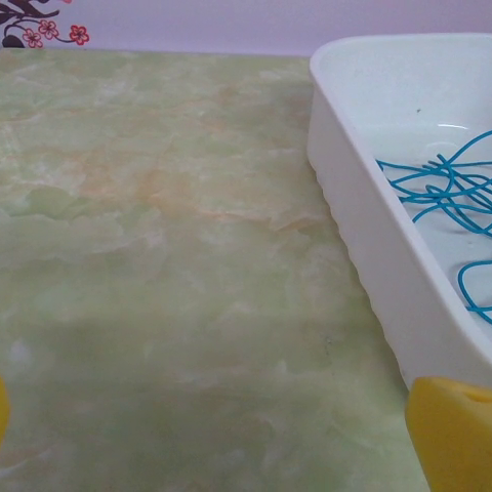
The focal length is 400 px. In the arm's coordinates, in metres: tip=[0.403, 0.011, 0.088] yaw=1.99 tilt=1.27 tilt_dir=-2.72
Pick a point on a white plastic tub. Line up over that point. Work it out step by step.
White plastic tub: at (405, 99)
Going straight down, the gripper lands at: (203, 461)
Gap right in the picture ≈ 0.135 m
Gap up in the picture ≈ 0.221 m
Picture right, in the arm's axes = (cos(yaw), sin(yaw)) = (cos(1.99), sin(1.99)) = (-0.407, 0.913)
Picture up, in the arm's axes = (-sin(yaw), cos(yaw)) = (-0.913, -0.407)
Move = gap right · picture right + gap up · picture up = 0.135 · (-0.407, 0.913) + 0.221 · (-0.913, -0.407) = (-0.257, 0.033) m
Target = tip + move = (0.403, 0.011) + (-0.257, 0.033) = (0.146, 0.044) m
Length of the move = √((-0.257)² + 0.033²) = 0.259 m
Already lined up (within 0.02 m)? 0.259 ≥ 0.02, so no
